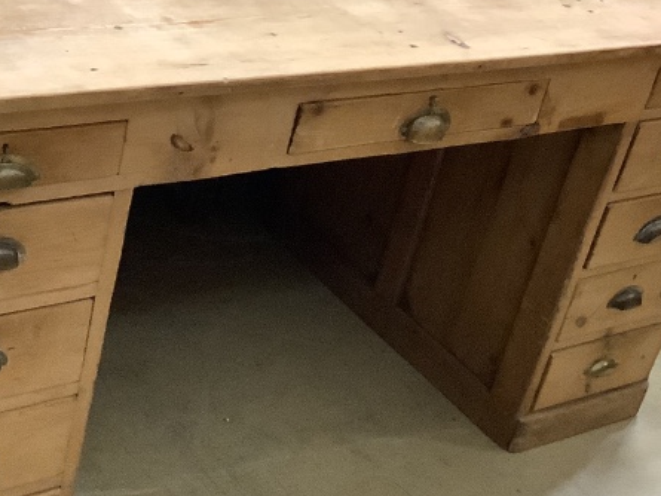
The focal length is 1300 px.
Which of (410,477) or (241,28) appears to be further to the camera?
(410,477)

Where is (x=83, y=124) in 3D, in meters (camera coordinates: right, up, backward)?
(-0.28, 0.14, -1.46)

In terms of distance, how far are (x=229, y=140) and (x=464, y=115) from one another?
399 mm

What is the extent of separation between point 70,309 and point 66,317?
0.01 meters

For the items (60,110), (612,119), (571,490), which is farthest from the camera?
(571,490)

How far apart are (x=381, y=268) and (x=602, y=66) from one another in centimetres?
88

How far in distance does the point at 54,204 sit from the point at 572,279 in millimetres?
1112

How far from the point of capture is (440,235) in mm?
2579

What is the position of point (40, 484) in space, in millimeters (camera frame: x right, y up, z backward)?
(-398, -324, -1788)

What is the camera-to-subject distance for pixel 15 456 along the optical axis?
173cm

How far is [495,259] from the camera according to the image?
2.47m

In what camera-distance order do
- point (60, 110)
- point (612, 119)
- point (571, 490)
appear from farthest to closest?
point (571, 490) → point (612, 119) → point (60, 110)

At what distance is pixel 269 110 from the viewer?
1.62 meters

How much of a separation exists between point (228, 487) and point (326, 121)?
790 millimetres

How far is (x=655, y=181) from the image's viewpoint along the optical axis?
7.55 ft

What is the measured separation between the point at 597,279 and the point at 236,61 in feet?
3.49

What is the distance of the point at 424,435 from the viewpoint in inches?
97.9

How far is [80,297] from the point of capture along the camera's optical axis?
164 centimetres

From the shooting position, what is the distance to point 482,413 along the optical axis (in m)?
2.55

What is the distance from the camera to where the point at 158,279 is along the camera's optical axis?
106 inches

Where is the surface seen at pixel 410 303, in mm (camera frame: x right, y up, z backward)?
(163, -113, -2684)

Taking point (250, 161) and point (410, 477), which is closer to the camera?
point (250, 161)

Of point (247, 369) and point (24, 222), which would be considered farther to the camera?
point (247, 369)
